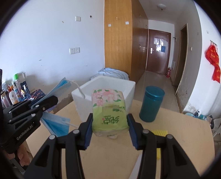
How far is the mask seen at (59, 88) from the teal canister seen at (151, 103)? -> 12.0 inches
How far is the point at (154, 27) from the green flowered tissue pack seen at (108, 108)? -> 165.1 inches
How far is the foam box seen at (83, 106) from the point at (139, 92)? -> 75.5 inches
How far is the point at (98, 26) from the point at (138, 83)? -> 74.8 inches
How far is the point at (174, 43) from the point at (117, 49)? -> 118.4 inches
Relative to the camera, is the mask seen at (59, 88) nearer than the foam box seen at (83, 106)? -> Yes
